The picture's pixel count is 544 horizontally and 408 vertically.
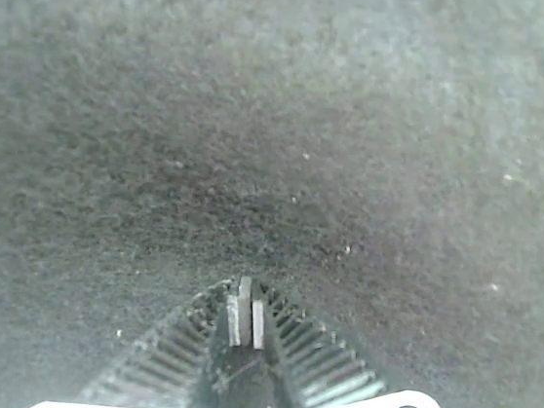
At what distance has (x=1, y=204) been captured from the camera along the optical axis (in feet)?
0.445

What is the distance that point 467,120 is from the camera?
13.0cm

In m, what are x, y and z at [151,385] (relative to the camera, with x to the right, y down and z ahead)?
(-0.028, 0.042, 0.102)

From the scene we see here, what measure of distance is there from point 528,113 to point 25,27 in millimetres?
143

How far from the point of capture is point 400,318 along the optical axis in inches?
5.84

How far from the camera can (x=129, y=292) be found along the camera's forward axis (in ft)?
0.477

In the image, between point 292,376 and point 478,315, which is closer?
point 292,376

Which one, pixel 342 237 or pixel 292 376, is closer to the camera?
pixel 292 376

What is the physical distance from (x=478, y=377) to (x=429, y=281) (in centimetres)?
4.2

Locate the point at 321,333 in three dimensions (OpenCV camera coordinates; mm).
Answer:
(13, 35, 119)

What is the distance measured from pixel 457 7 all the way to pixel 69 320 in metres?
0.152

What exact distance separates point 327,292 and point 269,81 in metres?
0.070

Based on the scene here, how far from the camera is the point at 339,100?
0.127 meters

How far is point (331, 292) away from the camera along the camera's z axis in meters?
0.146

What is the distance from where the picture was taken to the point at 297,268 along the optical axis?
0.471 feet

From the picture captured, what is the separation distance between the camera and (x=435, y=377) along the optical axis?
0.507 ft

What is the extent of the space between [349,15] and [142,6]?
0.182ft

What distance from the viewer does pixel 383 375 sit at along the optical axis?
105 millimetres

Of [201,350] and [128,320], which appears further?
[128,320]

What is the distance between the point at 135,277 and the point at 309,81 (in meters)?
0.082

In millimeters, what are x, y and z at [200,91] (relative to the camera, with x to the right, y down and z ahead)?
(-20, -32, 126)
